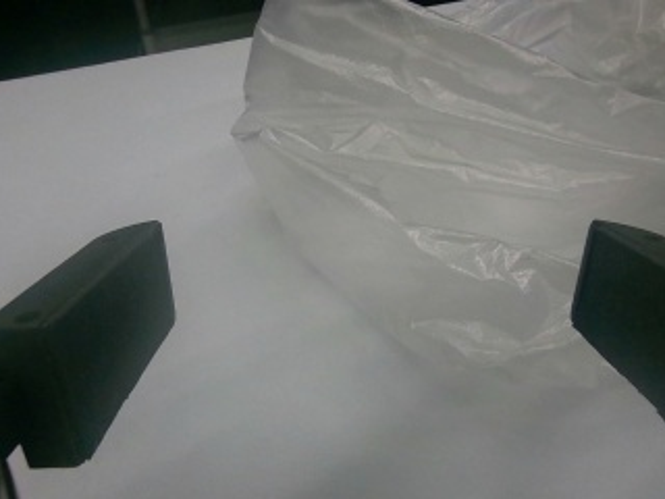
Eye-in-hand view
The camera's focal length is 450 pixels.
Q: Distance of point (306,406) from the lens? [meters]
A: ~0.136 m
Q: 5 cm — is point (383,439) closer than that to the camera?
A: No
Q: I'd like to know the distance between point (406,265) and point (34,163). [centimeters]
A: ~22.9 cm
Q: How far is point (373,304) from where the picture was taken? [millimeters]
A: ~157 mm
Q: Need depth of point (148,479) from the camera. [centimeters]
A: ~12.0 cm
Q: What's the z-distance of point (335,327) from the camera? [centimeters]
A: ~16.0 cm
